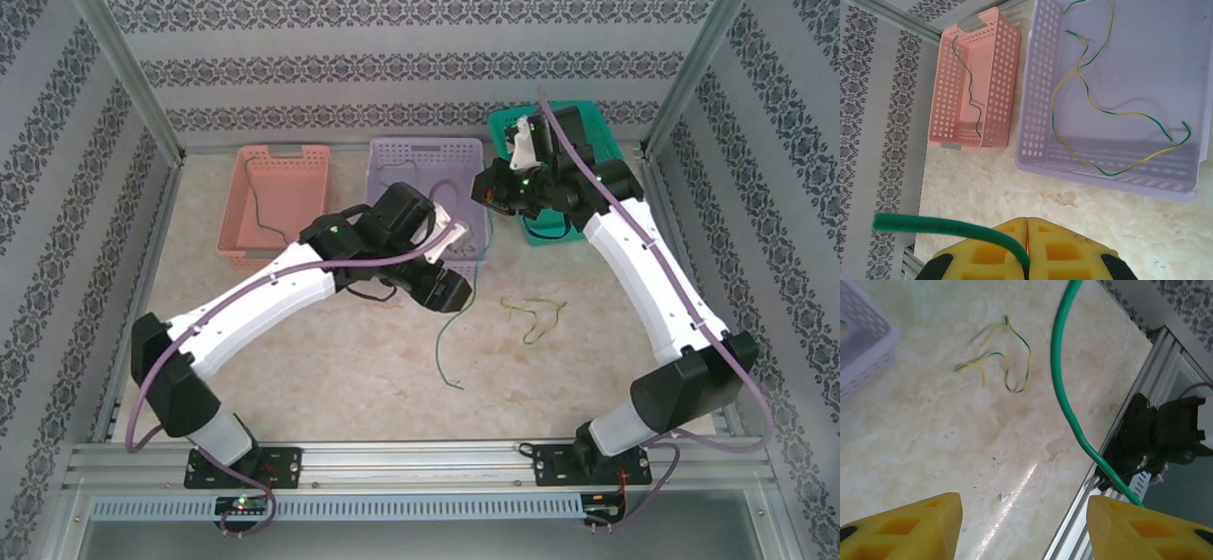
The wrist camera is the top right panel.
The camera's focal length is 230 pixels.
What's the range from the camera to the purple basket at pixel (1035,99)?
(A) 218 mm (B) 408 mm (C) 766 mm
(B)
From the viewpoint of this shot, is the pink basket at pixel (1003,81) under 800 mm away?
(A) No (B) Yes
(B)
Find the distance between the spot at (854,95) and the purple basket at pixel (1035,99).
(A) 548 mm (B) 818 mm (C) 1223 mm (D) 1827 mm
(A)
